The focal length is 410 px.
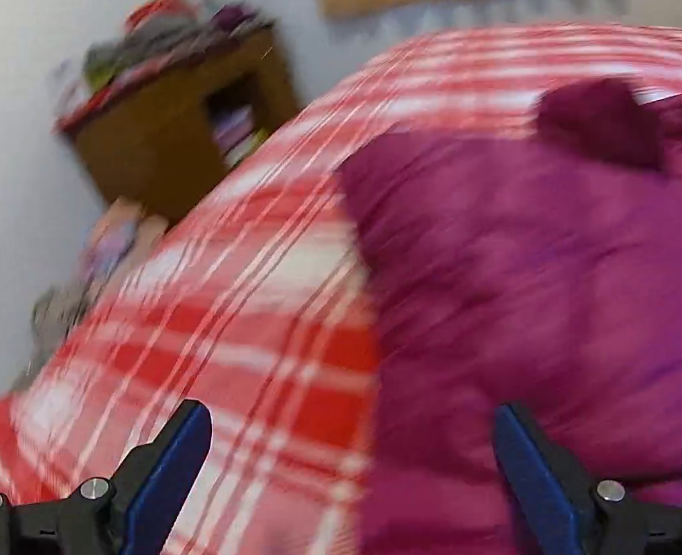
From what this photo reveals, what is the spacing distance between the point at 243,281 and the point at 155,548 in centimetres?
26.0

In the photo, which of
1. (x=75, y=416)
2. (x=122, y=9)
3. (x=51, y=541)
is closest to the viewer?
(x=51, y=541)

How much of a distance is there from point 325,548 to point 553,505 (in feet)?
0.366

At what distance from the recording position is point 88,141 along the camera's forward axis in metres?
1.474

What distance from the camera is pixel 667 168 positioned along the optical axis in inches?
8.65

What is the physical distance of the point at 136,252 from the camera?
4.972ft

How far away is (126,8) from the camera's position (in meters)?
1.665

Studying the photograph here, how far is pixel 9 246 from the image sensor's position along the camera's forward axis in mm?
1299

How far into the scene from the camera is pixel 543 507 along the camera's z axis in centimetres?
7.2

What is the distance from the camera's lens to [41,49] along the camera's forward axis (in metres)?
1.291

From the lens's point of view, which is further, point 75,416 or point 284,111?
point 284,111

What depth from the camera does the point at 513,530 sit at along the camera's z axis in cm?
10.0

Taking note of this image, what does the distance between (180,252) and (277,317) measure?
198 mm

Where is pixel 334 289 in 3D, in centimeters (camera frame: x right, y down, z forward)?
(-0.4, 0.8, 27.7)

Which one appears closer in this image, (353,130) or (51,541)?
(51,541)

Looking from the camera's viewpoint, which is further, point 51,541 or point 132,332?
point 132,332

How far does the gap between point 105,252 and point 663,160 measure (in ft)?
5.594

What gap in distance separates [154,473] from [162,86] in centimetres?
164.7

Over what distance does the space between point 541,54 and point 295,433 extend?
2.668ft

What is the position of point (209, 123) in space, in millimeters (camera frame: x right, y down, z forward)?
(-566, -666, 1605)

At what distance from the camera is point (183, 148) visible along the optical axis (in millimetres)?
1500

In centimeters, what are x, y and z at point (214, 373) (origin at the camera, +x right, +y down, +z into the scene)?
(-8.1, 6.1, 24.7)

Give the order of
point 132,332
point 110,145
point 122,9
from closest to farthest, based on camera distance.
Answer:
point 132,332 → point 110,145 → point 122,9
